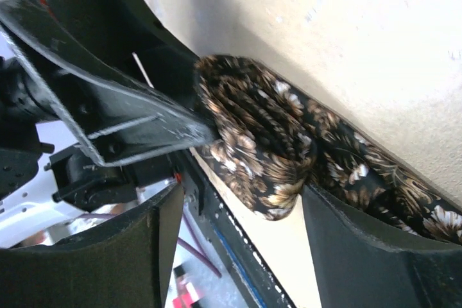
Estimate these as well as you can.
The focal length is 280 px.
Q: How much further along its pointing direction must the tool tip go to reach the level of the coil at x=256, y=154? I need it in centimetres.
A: 0.6 cm
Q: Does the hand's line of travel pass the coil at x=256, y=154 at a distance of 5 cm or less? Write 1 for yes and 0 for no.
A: 1
